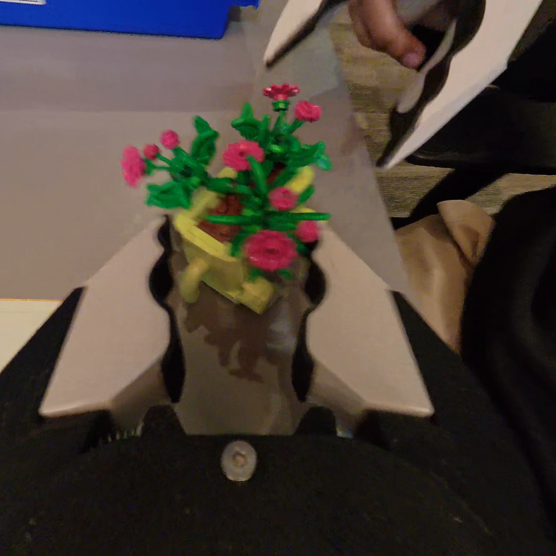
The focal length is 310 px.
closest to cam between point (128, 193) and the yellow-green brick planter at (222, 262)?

The nearer one is the yellow-green brick planter at (222, 262).

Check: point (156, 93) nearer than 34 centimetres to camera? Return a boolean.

true

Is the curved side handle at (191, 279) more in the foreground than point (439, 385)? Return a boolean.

false

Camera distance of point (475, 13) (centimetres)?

About 13 centimetres from the camera.

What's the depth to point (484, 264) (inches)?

Roughly 11 inches.

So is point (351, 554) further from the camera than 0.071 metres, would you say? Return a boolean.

false

